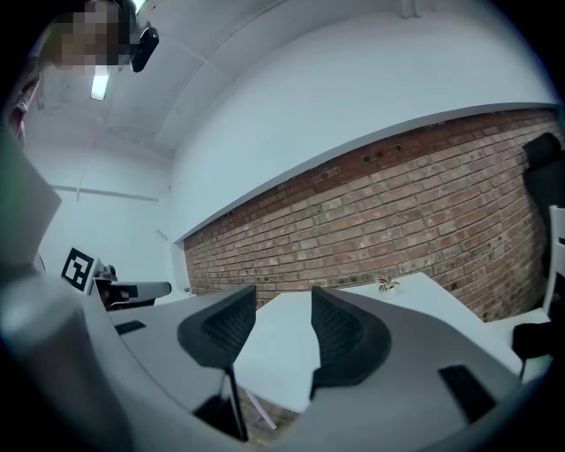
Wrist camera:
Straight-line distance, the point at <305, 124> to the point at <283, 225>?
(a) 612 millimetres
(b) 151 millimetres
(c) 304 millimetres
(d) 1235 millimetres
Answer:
(a)
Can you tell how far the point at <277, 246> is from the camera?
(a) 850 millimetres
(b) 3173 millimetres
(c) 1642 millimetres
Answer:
(a)
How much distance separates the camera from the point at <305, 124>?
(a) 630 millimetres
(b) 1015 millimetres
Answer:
(a)
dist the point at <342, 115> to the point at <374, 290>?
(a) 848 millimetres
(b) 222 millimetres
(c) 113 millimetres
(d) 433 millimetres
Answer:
(a)
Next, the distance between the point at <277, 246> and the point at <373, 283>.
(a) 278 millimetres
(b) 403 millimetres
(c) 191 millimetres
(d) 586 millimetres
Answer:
(d)
